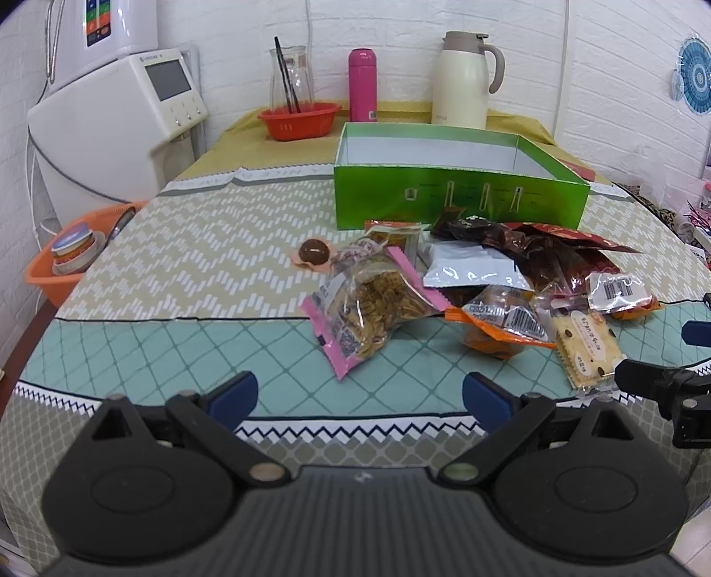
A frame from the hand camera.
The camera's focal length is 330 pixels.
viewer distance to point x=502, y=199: 299 millimeters
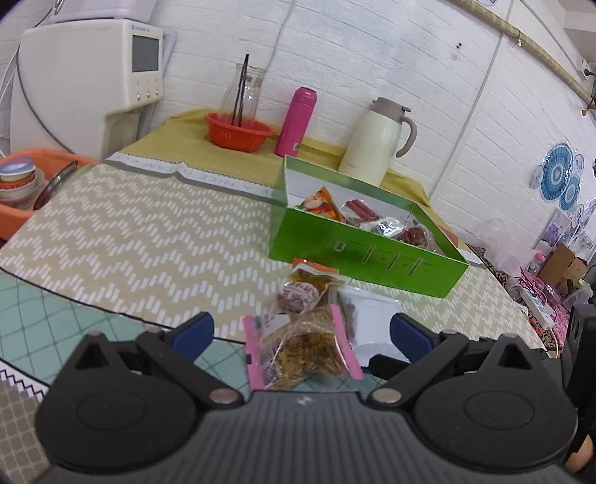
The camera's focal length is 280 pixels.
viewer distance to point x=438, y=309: 356 millimeters
